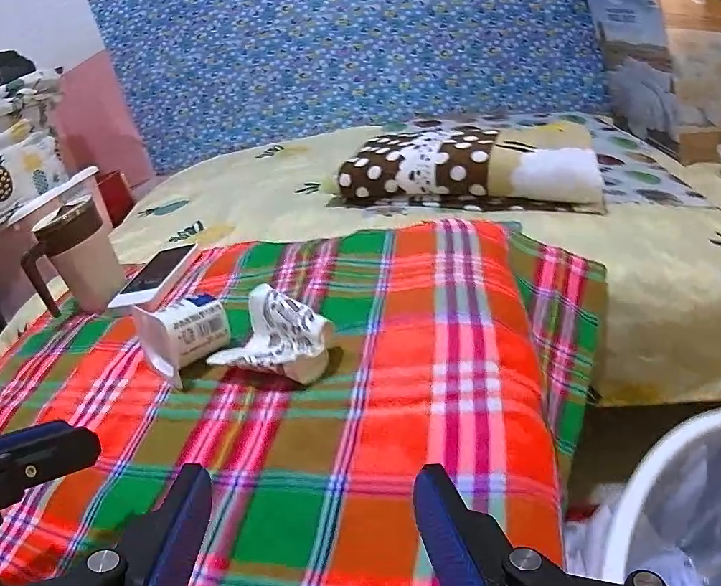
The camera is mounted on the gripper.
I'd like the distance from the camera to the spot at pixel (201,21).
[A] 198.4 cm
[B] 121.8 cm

[B] 121.8 cm

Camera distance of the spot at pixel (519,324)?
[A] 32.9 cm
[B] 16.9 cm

[A] 32.9 cm

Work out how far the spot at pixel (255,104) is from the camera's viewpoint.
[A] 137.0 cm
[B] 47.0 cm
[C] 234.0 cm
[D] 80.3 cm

[A] 137.0 cm

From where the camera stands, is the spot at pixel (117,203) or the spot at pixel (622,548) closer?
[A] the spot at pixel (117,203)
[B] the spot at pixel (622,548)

[B] the spot at pixel (622,548)

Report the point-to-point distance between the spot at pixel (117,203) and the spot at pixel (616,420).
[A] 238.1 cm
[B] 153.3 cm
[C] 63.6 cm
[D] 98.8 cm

[B] 153.3 cm

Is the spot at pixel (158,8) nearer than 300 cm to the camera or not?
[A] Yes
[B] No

[A] Yes

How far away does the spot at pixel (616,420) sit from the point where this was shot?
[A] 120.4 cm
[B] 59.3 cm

[B] 59.3 cm

